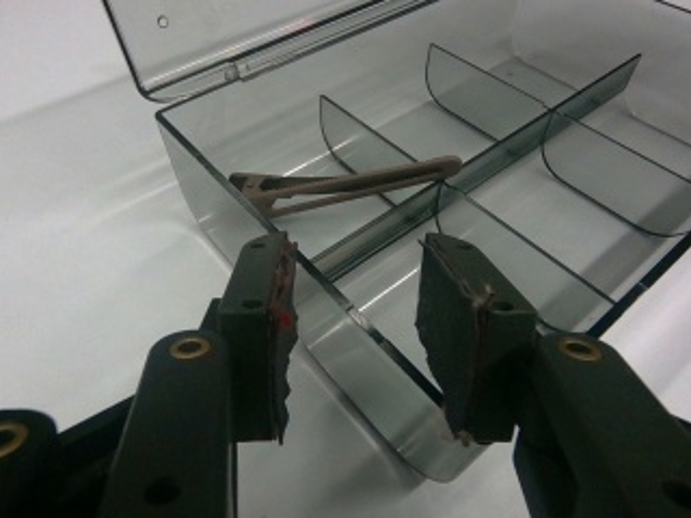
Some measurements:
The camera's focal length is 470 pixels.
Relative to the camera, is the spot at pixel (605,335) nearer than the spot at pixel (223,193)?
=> No
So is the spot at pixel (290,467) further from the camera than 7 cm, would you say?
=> Yes
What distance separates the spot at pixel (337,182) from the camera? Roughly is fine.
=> 15 cm or so.
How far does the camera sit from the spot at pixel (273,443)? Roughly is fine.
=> That's 12 cm.
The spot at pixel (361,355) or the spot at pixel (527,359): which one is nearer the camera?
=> the spot at pixel (527,359)
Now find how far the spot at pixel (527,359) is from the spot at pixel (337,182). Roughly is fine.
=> My estimate is 9 cm.
